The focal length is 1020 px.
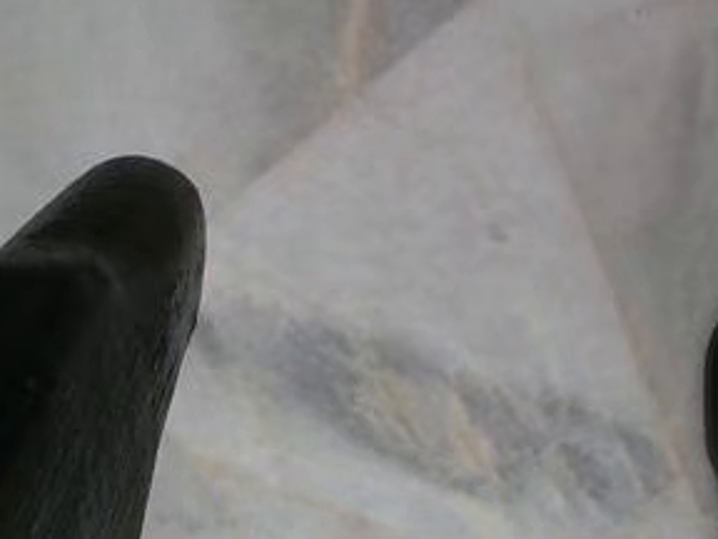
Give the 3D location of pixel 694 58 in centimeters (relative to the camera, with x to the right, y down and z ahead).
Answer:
(20.9, -13.1, 61.0)

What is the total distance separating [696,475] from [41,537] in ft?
1.983

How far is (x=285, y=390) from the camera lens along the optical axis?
2.257ft

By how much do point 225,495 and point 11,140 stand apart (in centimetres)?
29.2

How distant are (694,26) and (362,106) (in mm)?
219

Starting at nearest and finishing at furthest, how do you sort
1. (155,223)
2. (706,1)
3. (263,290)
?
(155,223)
(706,1)
(263,290)

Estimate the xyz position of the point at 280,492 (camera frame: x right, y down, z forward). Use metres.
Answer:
(-0.050, 0.145, 0.691)

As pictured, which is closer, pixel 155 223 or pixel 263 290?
pixel 155 223

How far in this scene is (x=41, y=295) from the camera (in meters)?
0.075

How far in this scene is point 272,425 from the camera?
69.1 centimetres

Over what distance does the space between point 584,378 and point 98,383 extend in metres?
0.583

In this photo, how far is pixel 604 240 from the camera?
62.8 cm

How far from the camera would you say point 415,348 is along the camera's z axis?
0.663 m

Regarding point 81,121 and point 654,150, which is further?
point 81,121

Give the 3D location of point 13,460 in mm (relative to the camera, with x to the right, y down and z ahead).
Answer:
(-21, 11, 65)

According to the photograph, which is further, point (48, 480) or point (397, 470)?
point (397, 470)

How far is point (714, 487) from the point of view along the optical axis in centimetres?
61.6

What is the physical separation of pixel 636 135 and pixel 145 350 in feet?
1.882

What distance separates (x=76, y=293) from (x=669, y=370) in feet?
1.926

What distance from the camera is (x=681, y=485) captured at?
621mm

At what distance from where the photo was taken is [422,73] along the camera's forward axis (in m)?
0.657

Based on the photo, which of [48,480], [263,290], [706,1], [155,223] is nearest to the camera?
[48,480]

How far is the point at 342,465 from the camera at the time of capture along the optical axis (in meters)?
0.679
